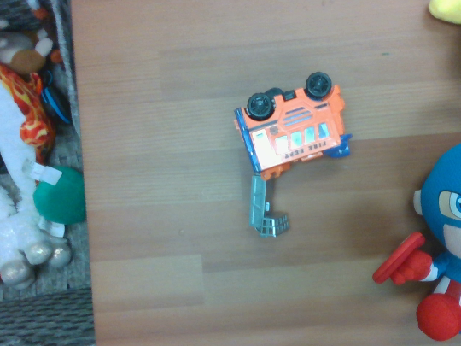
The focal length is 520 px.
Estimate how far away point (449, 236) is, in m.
0.358
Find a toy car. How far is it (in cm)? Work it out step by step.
Location: (285, 127)
Edge pixels: (245, 143), (343, 110)
Size in the image = √((343 − 245)² + (143 − 110)²) = 103 px
True size ≈ 7.6 cm
Depth = focal length × true size ÷ size in the image = 520 × 7.6 ÷ 103 = 38.4 cm
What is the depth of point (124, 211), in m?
0.412
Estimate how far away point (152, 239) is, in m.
0.411
